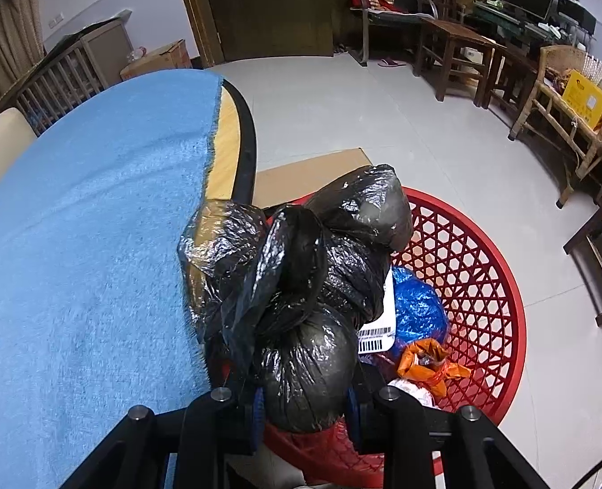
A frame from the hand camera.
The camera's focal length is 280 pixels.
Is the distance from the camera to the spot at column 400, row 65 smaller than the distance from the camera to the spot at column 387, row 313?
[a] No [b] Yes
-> [a] No
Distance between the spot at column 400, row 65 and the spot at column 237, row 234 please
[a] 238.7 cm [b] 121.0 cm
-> [a] 238.7 cm
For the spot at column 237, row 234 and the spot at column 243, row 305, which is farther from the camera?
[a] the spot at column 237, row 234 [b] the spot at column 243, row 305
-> [a] the spot at column 237, row 234
